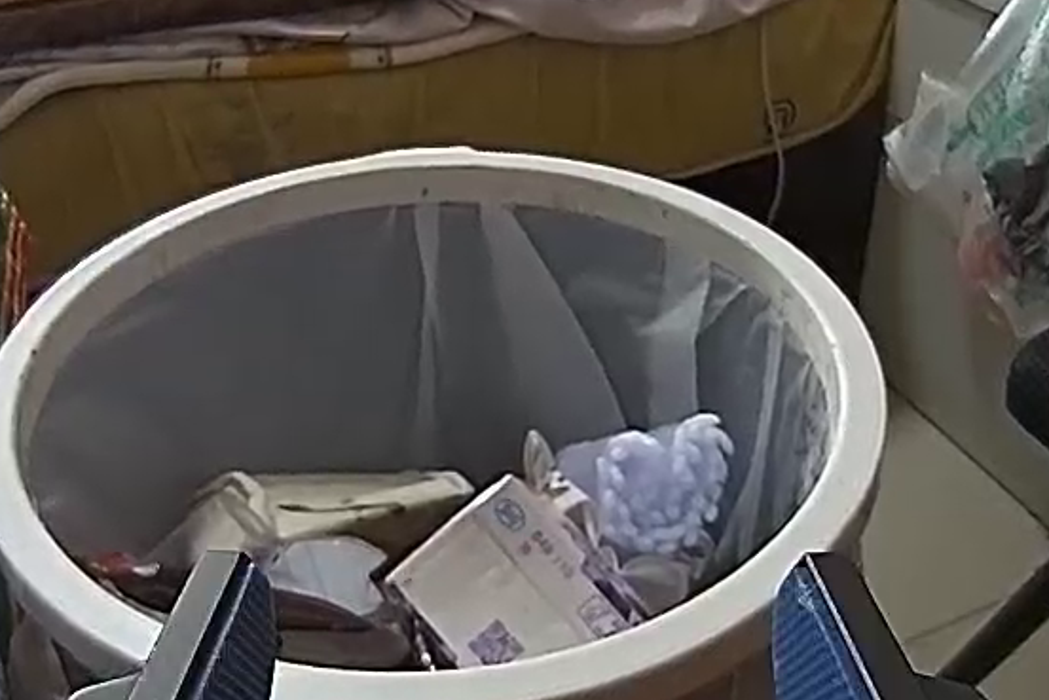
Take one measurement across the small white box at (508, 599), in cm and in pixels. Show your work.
Real size: about 3.7 cm
Opposite edges: (448, 651), (579, 539)
Size in pixels = sqrt((579 - 448)^2 + (651 - 539)^2) = 172 px
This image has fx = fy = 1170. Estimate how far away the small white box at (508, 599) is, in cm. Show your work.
Depth = focal length * real size / size in pixels = 1170 * 3.7 / 172 = 25.2 cm
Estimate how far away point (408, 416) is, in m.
0.412
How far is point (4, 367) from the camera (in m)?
0.298
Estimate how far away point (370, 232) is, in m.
0.399
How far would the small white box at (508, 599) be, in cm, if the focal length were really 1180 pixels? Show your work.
Depth = focal length * real size / size in pixels = 1180 * 3.7 / 172 = 25.4 cm
